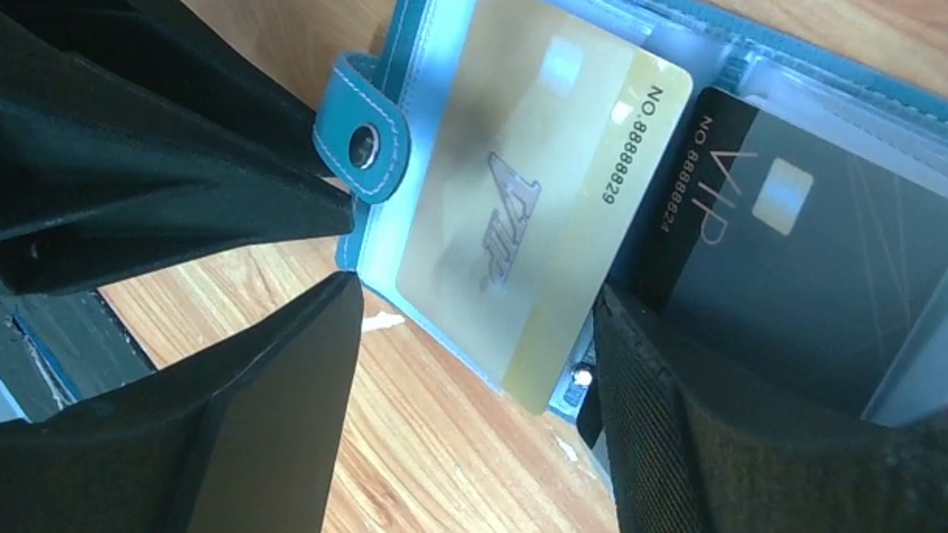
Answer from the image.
Input: Based on this photo, does the end effector appear right of the black card located at column 802, row 247? Yes or no?
Output: No
Input: The yellow credit card located at column 564, row 109 right of hand? Yes or no?
Output: Yes
Input: The yellow credit card located at column 564, row 109 stays where it is. Does the black card located at column 802, row 247 need to move up or down in the image to get there?
Output: up
